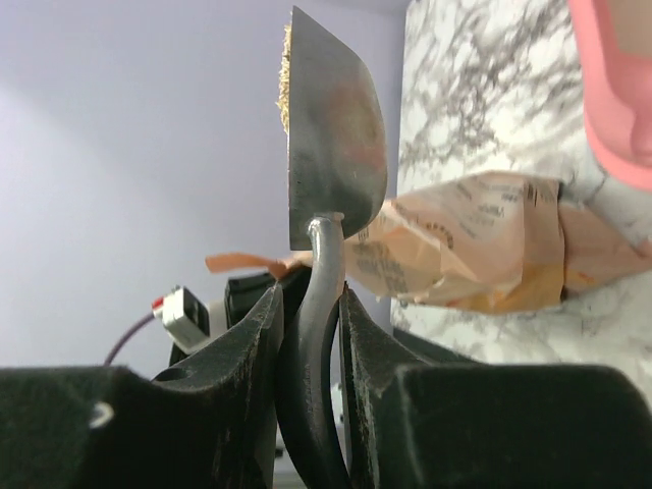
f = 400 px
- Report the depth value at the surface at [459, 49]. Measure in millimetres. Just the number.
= 632
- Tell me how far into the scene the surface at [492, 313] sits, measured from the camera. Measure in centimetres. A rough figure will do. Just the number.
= 37
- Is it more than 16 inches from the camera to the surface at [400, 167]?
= yes
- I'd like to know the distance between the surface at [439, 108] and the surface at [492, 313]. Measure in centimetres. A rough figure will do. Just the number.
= 45
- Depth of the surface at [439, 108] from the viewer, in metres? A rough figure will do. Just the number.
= 0.69
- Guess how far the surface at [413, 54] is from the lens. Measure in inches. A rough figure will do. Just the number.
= 33
